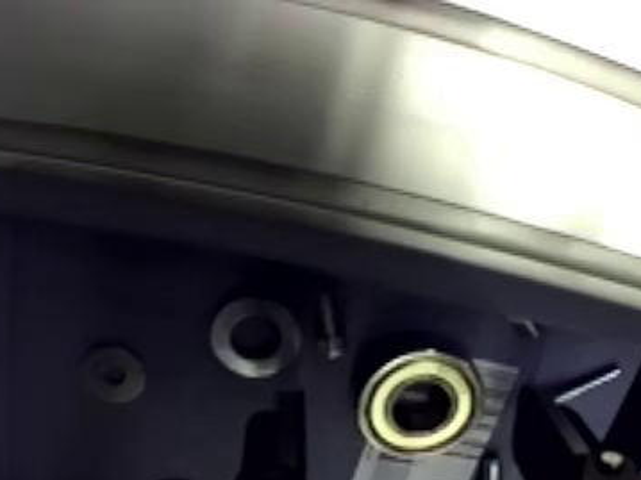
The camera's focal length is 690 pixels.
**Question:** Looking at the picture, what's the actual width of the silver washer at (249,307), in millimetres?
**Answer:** About 23 mm, judging by the image.

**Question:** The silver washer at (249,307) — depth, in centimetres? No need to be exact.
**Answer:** It's about 17 cm away.

